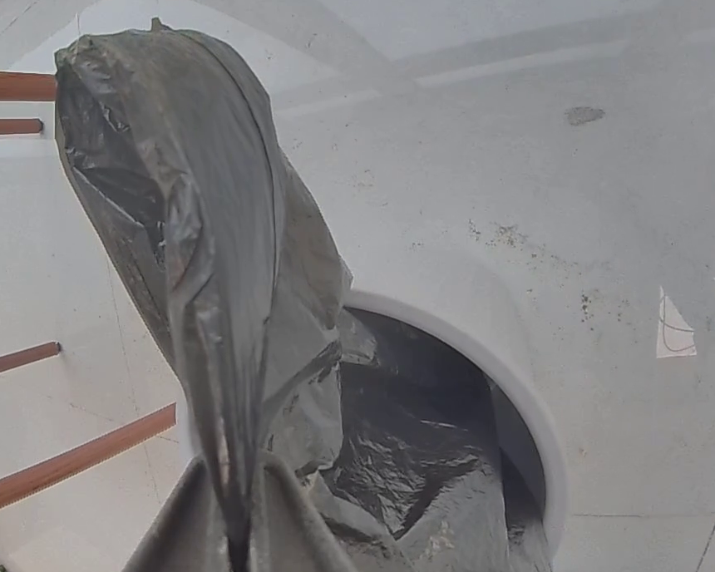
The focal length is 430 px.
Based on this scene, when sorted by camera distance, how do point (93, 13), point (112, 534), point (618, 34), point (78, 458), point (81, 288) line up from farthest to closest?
point (112, 534) → point (81, 288) → point (93, 13) → point (78, 458) → point (618, 34)

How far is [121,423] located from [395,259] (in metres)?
0.568

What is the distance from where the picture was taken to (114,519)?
77.6cm

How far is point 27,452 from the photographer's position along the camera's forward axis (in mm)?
887

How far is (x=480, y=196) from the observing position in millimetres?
396

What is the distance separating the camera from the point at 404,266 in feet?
1.429

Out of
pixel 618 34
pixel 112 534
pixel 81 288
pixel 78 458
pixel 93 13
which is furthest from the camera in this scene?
pixel 112 534

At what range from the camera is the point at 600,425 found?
406 mm

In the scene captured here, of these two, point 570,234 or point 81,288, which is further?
point 81,288

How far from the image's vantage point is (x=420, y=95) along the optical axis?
388 millimetres

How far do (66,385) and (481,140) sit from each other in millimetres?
827

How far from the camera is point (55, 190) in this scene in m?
0.600

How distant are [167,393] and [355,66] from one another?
1.699ft

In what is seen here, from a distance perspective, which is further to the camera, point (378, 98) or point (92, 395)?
point (92, 395)

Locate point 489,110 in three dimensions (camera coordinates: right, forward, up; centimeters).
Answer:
(12.3, 37.2, 15.1)

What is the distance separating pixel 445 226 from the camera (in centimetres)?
41.2

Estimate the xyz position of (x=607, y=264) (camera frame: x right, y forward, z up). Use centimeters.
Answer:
(22.2, 37.3, 1.4)

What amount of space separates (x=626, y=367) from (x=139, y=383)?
0.639 metres

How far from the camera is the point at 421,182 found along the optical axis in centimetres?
40.9

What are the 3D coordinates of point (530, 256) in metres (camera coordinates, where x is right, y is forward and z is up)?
(0.157, 0.394, 0.024)

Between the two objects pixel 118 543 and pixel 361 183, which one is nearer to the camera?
pixel 361 183

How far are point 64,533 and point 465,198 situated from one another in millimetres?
1284

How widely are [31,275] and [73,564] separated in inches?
36.10
